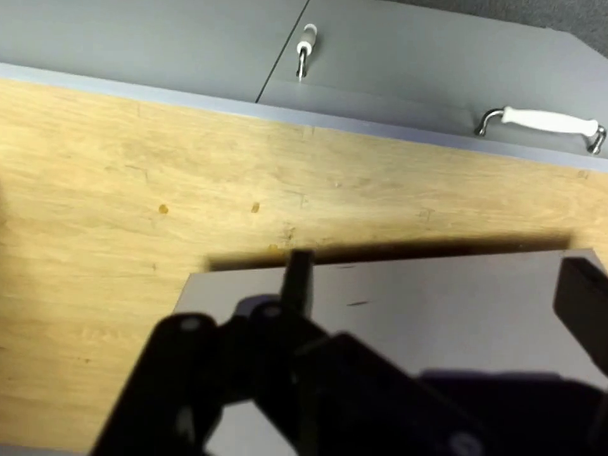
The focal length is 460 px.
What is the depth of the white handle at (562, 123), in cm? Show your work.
Actual size ≈ 11.0 cm
Endpoints: (503, 114), (597, 129)
Apparent size = √((597 − 503)² + (129 − 114)²) = 95 px
Depth = focal length × actual size ÷ apparent size = 460 × 11.0 ÷ 95 = 53.3 cm
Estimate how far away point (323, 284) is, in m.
0.444
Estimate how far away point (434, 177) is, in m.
0.455
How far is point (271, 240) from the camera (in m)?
0.508
